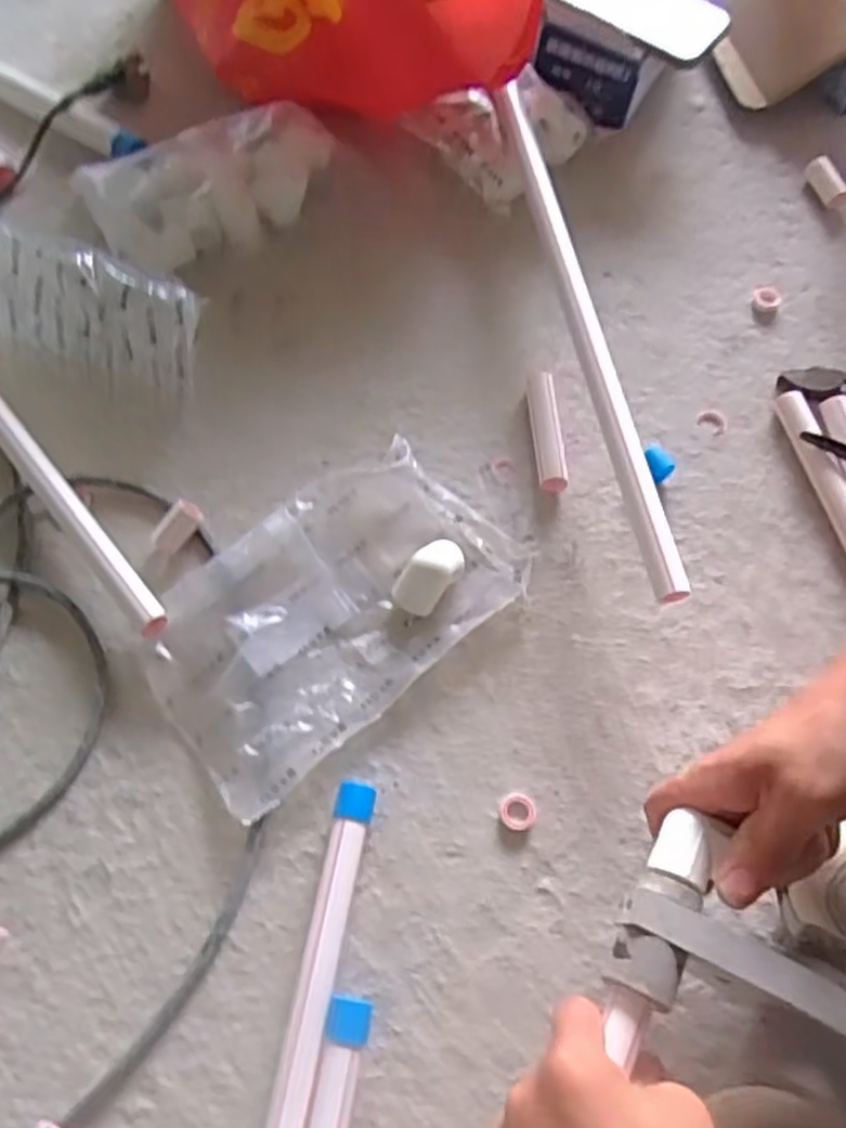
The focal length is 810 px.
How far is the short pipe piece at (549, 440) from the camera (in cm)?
59.7
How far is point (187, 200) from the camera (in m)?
0.647
